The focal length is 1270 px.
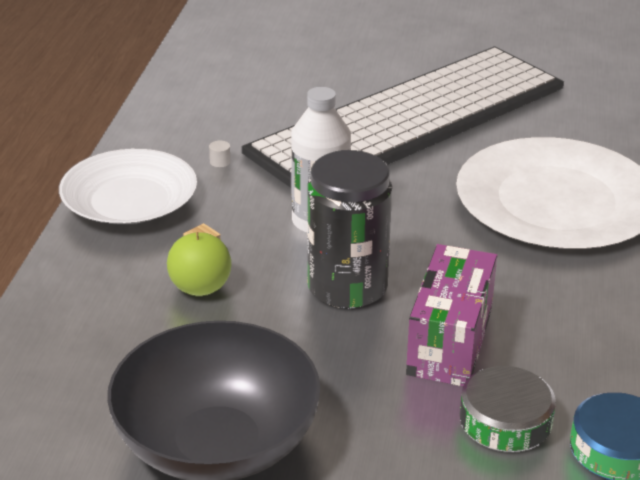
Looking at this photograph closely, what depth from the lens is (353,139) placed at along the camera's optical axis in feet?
5.092

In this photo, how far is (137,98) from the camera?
5.471 ft

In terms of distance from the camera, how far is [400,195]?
4.862ft

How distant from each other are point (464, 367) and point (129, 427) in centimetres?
31.7

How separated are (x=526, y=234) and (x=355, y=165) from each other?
9.65 inches

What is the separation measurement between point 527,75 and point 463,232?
0.360 meters

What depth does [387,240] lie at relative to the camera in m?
1.283

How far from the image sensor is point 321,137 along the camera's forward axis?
1352mm

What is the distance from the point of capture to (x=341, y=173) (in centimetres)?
124.8

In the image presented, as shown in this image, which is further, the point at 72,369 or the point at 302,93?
the point at 302,93

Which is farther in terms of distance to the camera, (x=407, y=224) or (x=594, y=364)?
(x=407, y=224)

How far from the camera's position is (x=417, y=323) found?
3.885ft

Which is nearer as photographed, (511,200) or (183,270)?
(183,270)

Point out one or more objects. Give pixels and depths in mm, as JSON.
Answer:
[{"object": "box", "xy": [451, 315], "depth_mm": 1184}, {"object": "keyboard", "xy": [423, 109], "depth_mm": 1613}]

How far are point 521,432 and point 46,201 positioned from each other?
2.068 m

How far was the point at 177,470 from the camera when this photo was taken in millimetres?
1054

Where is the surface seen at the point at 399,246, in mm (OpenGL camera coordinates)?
(88, -7, -1399)

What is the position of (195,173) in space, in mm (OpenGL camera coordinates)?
(-149, 79, -1519)
